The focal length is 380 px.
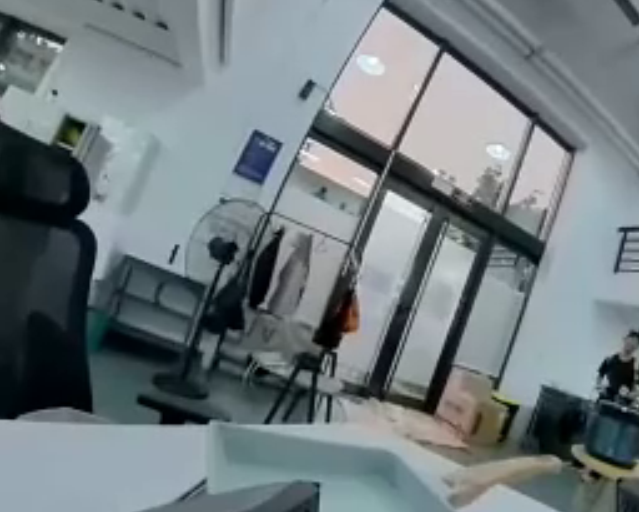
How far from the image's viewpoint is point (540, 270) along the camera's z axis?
4.609m

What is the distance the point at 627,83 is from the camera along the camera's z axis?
3911mm

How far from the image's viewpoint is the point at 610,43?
137.70 inches

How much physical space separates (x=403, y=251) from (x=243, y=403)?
238.7 cm

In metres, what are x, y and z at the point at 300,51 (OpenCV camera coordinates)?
(-0.290, -2.052, 3.777)

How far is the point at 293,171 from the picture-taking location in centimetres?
399.3

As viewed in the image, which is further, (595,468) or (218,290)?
(218,290)

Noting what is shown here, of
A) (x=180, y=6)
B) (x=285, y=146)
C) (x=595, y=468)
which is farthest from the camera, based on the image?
(x=285, y=146)

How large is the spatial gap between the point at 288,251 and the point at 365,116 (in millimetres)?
1759

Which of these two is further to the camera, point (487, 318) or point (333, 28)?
point (487, 318)

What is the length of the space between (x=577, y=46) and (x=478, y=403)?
15.822 feet

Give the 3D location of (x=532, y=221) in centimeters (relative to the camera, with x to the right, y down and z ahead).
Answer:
(296.0, -56.5, 475.3)

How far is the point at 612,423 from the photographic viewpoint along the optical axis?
1.100 metres

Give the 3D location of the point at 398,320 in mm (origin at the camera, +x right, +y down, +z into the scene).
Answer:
(872, 747, 4255)

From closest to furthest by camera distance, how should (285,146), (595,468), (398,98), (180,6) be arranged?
(595,468) < (180,6) < (285,146) < (398,98)

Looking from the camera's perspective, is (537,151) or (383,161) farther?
(537,151)

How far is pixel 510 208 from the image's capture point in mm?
4658

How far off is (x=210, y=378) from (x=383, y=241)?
2.241 meters

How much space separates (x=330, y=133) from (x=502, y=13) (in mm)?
2506

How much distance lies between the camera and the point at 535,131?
4771mm

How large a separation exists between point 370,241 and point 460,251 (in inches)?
47.23

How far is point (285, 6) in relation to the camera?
3730 millimetres

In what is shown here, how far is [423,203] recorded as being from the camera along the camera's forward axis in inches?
170.57
